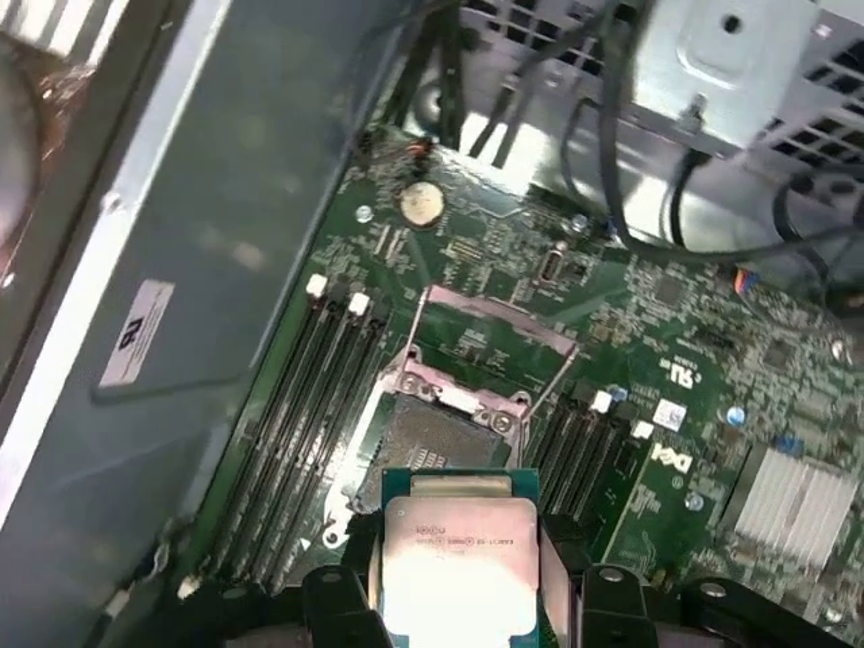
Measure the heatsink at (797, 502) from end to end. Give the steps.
Actual size ~ 4.3 cm
Edge pixels: (777, 551), (814, 464)
Size in pixels = sqrt((814 - 777)**2 + (551 - 464)**2) = 95 px
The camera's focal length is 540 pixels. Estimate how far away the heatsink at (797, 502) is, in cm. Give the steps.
Distance from the camera = focal length * actual size / size in pixels = 540 * 4.3 / 95 = 24.4 cm
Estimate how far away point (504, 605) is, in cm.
14.4
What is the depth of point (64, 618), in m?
0.168
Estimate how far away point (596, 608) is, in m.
0.094
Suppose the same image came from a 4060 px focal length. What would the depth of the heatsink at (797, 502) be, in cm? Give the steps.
Distance from the camera = focal length * actual size / size in pixels = 4060 * 4.3 / 95 = 183.8 cm
